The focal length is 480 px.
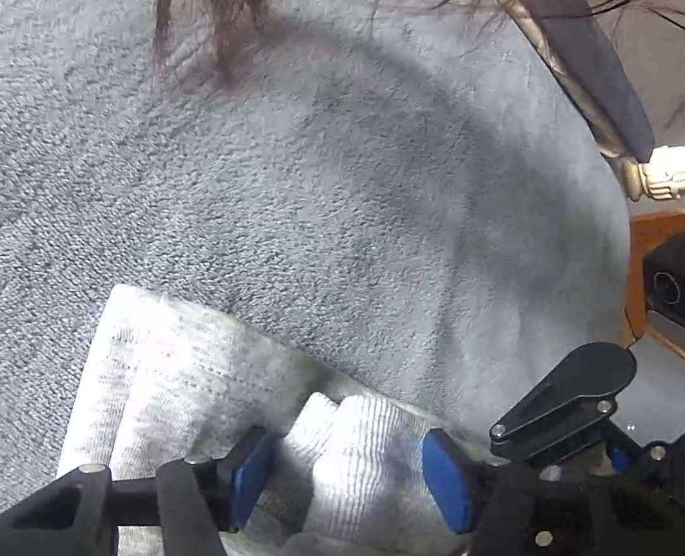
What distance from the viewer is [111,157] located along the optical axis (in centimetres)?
15.4

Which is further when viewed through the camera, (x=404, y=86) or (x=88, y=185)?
(x=404, y=86)

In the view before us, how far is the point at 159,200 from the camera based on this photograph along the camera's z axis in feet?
0.539

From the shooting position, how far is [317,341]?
19.9 cm

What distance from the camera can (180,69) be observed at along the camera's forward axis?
0.582ft

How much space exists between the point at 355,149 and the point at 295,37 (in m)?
0.068

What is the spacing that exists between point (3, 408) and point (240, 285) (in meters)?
0.099

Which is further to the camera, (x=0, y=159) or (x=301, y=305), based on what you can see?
(x=301, y=305)

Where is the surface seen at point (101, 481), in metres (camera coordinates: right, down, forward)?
(-0.050, 0.040, 0.082)

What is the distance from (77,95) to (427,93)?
211 millimetres

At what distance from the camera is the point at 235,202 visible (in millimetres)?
185

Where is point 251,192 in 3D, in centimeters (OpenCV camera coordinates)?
(-3.7, -3.5, 19.1)

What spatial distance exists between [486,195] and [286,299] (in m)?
0.176

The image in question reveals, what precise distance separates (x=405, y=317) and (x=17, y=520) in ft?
0.642

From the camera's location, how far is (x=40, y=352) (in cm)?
12.8

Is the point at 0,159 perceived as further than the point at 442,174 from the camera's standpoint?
No

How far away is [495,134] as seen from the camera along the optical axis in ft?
1.092

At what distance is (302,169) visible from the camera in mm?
211

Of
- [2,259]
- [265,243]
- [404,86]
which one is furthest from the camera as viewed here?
[404,86]

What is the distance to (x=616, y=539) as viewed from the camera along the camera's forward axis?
5.9 centimetres

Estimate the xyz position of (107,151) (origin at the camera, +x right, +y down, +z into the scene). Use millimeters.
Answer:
(-84, -47, 153)

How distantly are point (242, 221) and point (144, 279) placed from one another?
47 mm

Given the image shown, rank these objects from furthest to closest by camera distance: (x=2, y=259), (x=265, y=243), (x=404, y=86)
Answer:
(x=404, y=86)
(x=265, y=243)
(x=2, y=259)
